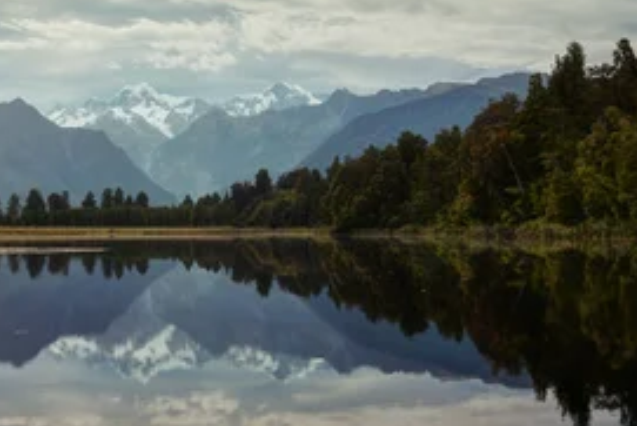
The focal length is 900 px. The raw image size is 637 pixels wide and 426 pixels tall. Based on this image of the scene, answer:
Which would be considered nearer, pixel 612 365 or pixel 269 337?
pixel 612 365

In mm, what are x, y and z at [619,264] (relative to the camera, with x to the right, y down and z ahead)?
(12973, 2256, 42219)

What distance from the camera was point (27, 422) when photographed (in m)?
9.84

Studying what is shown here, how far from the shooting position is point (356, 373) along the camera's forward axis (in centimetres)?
1382

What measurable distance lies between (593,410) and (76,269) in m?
40.3

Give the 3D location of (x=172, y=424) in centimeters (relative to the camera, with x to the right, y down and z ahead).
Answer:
(-163, 237, 992)

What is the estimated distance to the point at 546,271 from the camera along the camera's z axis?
3796 centimetres

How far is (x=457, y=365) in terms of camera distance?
561 inches

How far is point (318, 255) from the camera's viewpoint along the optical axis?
235ft

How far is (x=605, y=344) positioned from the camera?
51.1 feet

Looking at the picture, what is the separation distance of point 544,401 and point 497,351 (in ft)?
13.9

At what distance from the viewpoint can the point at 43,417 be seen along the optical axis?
33.3 ft

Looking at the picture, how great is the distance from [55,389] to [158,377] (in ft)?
5.94

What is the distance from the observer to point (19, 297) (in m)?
28.2

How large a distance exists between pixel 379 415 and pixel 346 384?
221 cm

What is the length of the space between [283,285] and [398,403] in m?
23.5

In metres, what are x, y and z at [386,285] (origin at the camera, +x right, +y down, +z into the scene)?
(2.29, 2.55, 32.26)

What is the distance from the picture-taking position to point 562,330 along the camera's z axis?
17724 mm

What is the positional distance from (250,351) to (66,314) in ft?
29.3
